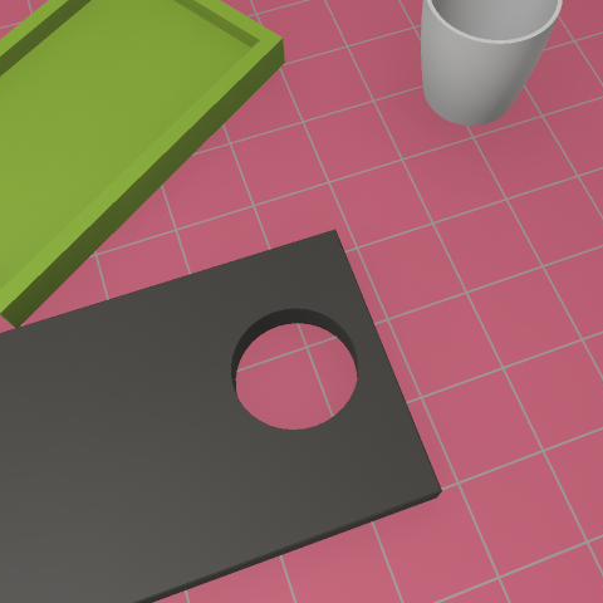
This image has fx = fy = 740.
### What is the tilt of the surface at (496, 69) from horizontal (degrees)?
87

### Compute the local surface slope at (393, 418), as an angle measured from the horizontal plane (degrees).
0

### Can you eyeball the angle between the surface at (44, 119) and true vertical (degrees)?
90

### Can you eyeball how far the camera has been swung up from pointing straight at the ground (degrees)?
24

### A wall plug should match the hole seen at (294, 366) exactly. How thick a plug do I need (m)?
0.043

